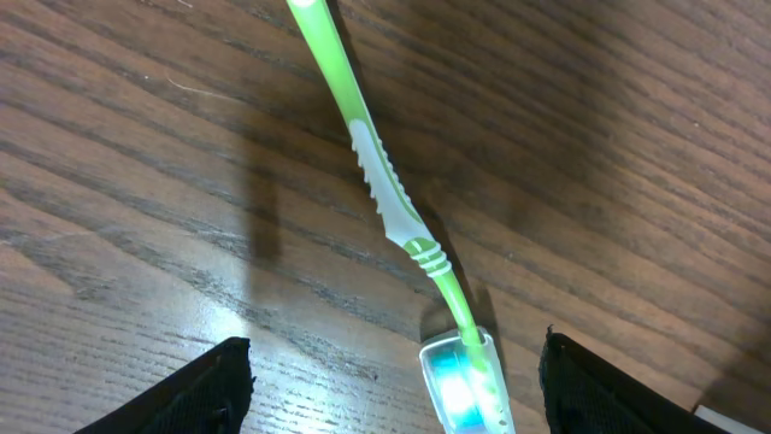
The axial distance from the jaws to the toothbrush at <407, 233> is 35 mm.
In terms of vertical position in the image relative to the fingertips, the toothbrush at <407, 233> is further up.
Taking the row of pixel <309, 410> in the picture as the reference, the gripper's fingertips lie above it.
